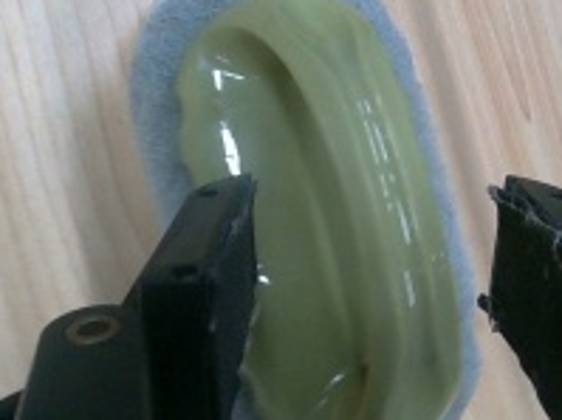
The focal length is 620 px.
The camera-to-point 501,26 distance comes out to 10.1 inches.
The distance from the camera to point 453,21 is 9.7 inches.
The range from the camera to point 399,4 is 9.3 inches.
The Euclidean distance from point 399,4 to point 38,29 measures 5.2 inches.
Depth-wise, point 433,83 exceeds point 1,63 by 2.6 inches.
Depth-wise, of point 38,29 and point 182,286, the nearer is point 182,286.
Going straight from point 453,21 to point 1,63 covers 6.7 inches.
